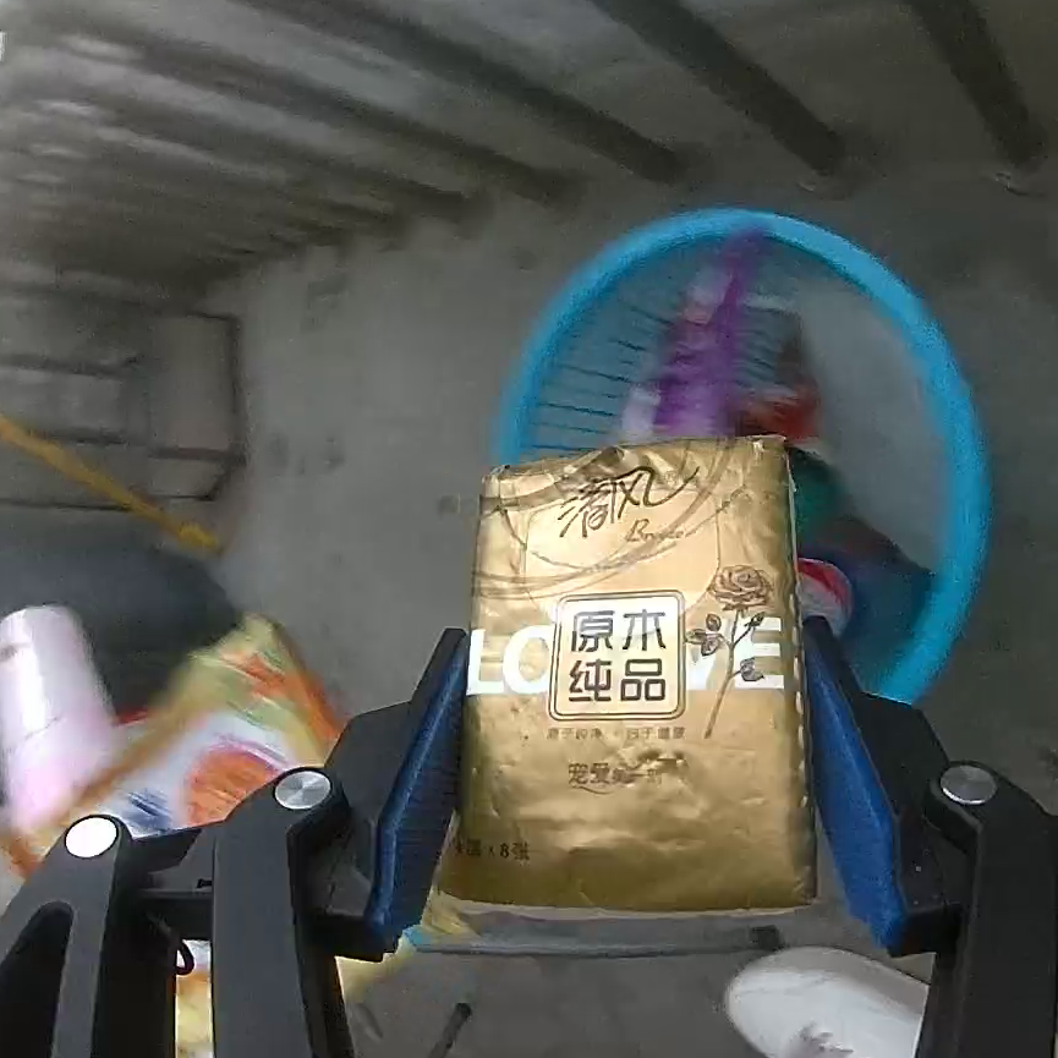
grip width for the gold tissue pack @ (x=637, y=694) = 1.8 in
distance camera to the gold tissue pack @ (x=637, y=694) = 3.9 in
